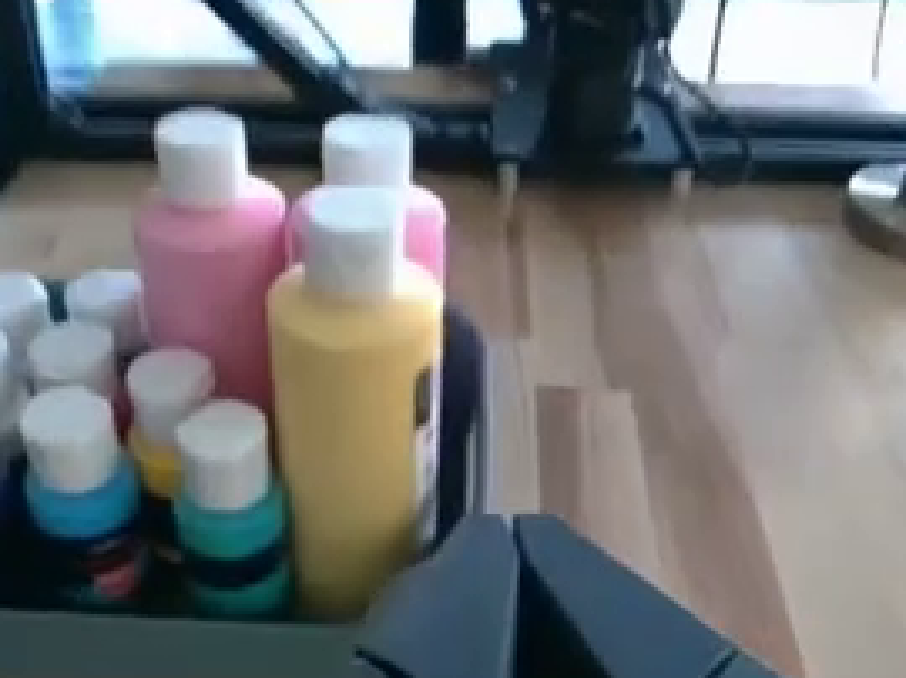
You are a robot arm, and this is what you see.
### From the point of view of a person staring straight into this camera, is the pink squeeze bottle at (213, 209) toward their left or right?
right

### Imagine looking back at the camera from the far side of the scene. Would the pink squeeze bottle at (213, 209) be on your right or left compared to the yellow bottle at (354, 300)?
right

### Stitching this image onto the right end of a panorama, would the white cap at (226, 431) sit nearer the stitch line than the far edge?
yes

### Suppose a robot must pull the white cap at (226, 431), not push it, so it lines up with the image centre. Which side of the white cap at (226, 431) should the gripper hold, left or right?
right

